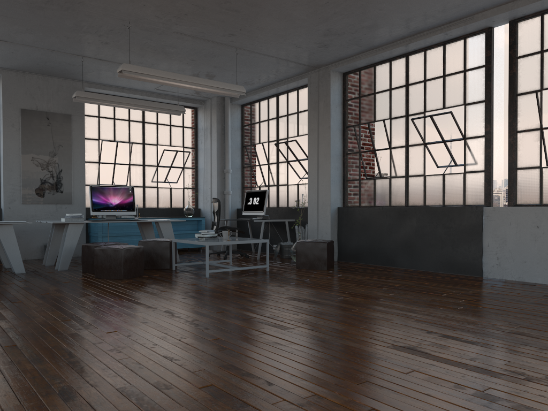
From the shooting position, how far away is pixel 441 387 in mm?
2269

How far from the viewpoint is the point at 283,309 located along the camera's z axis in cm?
409

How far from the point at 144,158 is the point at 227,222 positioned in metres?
2.20

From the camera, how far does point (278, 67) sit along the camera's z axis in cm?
798

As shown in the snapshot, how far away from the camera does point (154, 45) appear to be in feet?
22.7

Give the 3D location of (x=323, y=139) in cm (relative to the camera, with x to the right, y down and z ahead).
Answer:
(83, -133, 799)

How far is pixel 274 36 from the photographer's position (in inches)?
258

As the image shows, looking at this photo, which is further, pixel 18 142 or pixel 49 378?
pixel 18 142

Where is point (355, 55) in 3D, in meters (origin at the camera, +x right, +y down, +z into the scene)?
(1.26, -2.54, 7.38)

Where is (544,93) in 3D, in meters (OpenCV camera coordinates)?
(3.09, -1.43, 5.41)

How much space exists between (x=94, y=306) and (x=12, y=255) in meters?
2.93

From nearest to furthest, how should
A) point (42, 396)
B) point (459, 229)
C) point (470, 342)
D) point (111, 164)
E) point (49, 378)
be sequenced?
point (42, 396), point (49, 378), point (470, 342), point (459, 229), point (111, 164)

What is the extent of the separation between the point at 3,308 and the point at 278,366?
2860 millimetres

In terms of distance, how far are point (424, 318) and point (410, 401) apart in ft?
5.64

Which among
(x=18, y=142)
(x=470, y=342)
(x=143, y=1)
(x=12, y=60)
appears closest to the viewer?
(x=470, y=342)

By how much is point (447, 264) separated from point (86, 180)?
6762 mm

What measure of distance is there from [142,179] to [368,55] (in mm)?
5271

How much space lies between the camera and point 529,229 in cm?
556

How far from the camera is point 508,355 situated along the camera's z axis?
9.08 feet

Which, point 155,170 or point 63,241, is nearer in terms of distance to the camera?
point 63,241

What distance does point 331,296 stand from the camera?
4658mm

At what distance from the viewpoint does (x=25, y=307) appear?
4187 millimetres

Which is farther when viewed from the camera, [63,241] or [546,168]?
[63,241]
